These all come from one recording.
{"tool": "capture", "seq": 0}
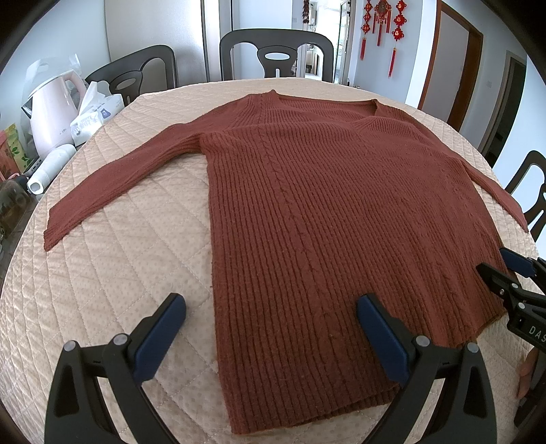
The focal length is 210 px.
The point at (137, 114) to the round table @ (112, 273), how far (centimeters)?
The direct distance between the point at (137, 114) and the round table @ (112, 273) works out to 37.9 centimetres.
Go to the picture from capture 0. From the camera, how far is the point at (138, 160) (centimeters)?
The point at (138, 160) sits 17.7 centimetres from the camera.
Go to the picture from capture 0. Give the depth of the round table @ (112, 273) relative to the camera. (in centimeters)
The distance between the camera and the round table @ (112, 273) comes out to 11.3 centimetres.
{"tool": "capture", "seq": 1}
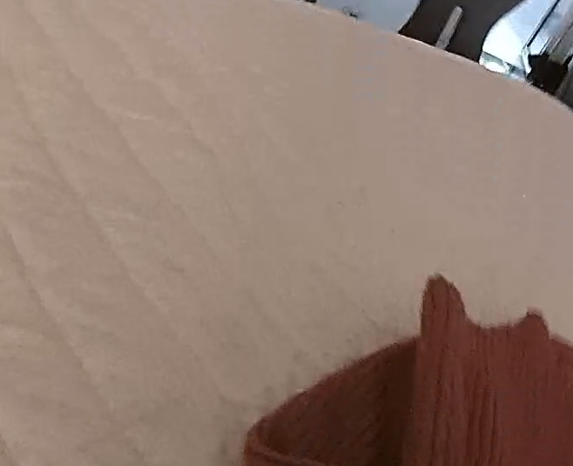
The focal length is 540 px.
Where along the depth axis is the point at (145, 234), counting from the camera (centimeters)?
Looking through the camera, the point at (145, 234) is about 17.6 centimetres away.
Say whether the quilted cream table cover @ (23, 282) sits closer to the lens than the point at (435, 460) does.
no
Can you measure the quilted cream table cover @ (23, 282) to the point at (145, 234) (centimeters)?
Taking depth into account, the quilted cream table cover @ (23, 282) and the point at (145, 234) are 4.4 centimetres apart.
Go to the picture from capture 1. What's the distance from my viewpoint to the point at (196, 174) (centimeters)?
Relative to the camera, the point at (196, 174) sits at a depth of 20.4 centimetres.
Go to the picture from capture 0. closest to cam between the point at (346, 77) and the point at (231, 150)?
Comparing the point at (346, 77) with the point at (231, 150), the nearer to the camera is the point at (231, 150).
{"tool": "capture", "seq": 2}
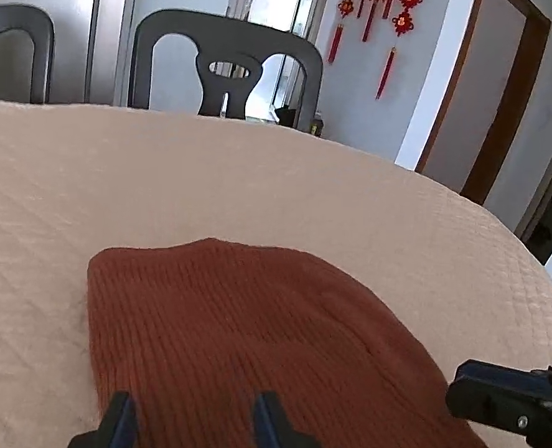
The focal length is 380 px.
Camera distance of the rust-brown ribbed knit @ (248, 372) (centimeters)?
The distance from the camera to the rust-brown ribbed knit @ (248, 372) is 15.1 centimetres.
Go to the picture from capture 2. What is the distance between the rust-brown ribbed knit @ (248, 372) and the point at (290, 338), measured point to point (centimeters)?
The point at (290, 338) lies at a distance from the rust-brown ribbed knit @ (248, 372) of about 3.5 centimetres.
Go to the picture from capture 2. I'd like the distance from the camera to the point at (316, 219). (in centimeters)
Along the camera's viewing axis, the point at (316, 219) is 38.4 centimetres out.
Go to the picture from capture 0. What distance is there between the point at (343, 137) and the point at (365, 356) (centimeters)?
From the point at (343, 137) to the point at (365, 356) it is 20.9 centimetres.
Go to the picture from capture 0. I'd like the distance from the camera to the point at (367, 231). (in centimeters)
The estimated depth of the point at (367, 231) from the camera is 12.8 centimetres.
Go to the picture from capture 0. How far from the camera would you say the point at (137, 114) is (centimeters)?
The camera is separated from the point at (137, 114) by 31.4 centimetres.
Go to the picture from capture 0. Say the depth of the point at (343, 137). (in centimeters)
The image puts the point at (343, 137) at a depth of 20.6 centimetres.
